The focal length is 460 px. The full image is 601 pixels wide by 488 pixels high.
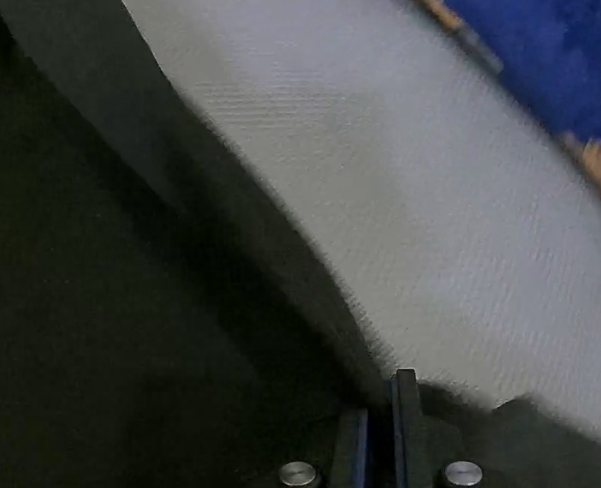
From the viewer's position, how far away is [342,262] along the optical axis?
9.98 inches

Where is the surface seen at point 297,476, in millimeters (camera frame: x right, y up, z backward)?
(-2, -44, -80)

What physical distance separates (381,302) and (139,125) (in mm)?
158

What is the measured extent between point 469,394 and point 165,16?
34.4 cm

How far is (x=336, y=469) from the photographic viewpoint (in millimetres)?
81

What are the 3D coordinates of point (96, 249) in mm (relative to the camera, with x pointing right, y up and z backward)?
(-96, -2, -200)

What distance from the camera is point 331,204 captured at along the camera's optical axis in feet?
0.879

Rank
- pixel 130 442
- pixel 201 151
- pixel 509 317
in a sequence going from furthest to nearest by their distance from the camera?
pixel 509 317 > pixel 201 151 > pixel 130 442

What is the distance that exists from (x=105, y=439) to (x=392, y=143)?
239 mm

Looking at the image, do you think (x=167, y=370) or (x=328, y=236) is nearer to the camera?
(x=167, y=370)

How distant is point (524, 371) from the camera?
0.236 meters

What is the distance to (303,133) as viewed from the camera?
0.287 m

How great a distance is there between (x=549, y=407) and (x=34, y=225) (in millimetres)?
297

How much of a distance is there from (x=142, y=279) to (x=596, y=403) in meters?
0.267

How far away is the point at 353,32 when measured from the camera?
1.097ft

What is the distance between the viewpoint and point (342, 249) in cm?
25.6

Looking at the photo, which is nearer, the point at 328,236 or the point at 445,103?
the point at 328,236

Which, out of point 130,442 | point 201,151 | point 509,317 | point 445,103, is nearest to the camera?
point 130,442

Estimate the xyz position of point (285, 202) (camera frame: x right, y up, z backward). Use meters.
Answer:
(-0.009, 0.024, -0.265)

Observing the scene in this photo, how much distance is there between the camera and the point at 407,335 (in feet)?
0.785

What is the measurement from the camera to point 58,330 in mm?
190

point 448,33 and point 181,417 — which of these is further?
point 448,33

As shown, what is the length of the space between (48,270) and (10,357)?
0.153 feet
